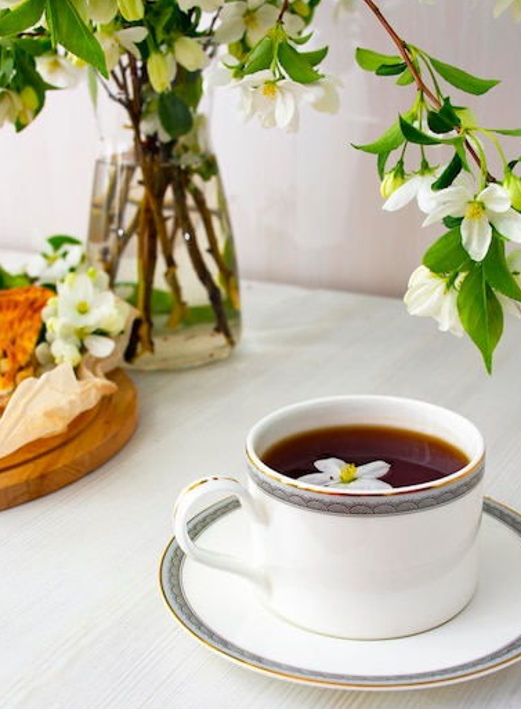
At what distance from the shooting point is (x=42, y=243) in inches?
35.4

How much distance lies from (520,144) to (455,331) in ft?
1.64

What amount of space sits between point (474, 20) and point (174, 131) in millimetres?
315

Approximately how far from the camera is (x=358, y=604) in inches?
18.0

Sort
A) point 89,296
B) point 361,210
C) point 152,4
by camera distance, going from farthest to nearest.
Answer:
point 361,210 → point 89,296 → point 152,4

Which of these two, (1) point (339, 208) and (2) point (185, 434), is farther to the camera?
(1) point (339, 208)

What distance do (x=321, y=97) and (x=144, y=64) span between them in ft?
0.66

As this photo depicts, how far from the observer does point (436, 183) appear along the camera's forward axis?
0.47m

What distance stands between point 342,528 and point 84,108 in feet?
2.77

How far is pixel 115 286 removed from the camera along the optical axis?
841 mm

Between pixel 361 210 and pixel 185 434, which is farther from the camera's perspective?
pixel 361 210

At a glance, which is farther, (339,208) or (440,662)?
(339,208)

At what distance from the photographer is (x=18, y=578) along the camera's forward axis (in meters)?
0.56

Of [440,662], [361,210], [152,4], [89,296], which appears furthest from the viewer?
[361,210]

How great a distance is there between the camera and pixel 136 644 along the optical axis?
19.6 inches

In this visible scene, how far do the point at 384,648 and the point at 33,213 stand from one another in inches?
37.1

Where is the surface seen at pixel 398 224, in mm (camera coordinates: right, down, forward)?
(142, -133, 1012)

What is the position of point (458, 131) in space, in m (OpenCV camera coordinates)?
(0.10, -0.11, 0.48)

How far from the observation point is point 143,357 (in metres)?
0.84

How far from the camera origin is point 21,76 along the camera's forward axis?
0.70m

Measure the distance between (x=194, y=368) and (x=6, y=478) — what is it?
25 centimetres

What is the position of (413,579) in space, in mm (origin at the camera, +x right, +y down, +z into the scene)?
(71, 104, 457)

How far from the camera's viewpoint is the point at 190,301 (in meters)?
0.84
